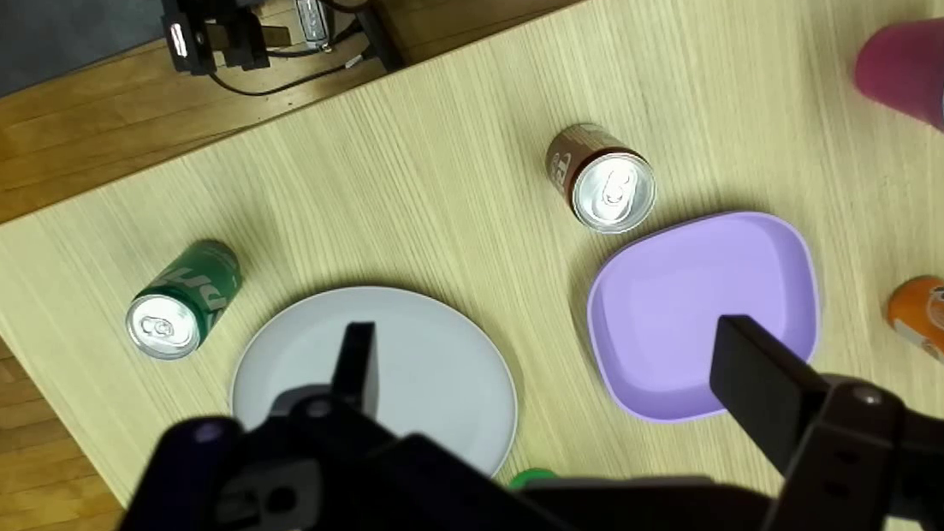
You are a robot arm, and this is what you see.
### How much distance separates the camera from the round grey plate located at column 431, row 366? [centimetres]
About 57.6 cm.

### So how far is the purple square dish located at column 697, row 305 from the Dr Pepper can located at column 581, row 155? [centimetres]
About 20.7 cm.

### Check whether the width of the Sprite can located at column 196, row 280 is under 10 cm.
Yes.

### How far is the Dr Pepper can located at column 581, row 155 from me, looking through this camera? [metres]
About 0.425 m.

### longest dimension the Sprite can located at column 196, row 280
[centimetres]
About 11.2 cm.

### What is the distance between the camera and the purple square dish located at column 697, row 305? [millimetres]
About 546 mm.

